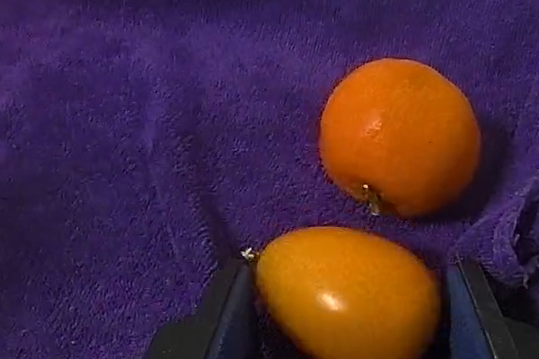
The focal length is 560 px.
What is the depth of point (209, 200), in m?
0.15
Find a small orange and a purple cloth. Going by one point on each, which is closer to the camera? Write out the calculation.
Small orange: at (400, 136), depth ~ 12.8 cm
Purple cloth: at (115, 104), depth ~ 18.0 cm
Depths: 12.8 < 18.0
Closer to the camera: small orange
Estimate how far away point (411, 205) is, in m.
0.13
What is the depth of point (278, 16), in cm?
20.0
